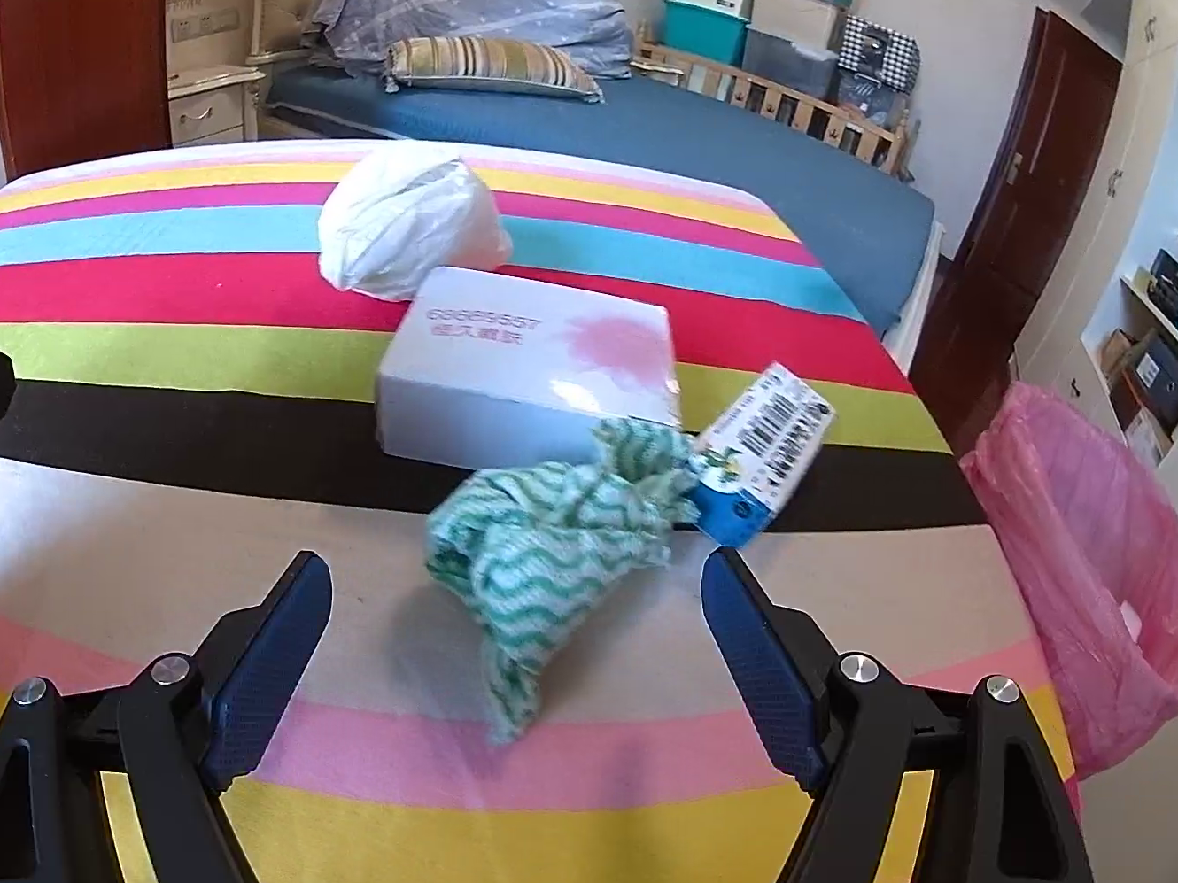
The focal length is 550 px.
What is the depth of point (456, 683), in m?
0.120
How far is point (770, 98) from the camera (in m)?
2.517
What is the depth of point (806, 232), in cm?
77.7
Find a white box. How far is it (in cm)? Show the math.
Position in the image: (498, 369)
Edge pixels: (383, 358), (678, 396)
Apparent size = √((678 - 383)² + (396 - 358)²) = 297 px
True size ≈ 8.6 cm
Distance from the camera = focal length × true size / apparent size = 550 × 8.6 / 297 = 15.9 cm
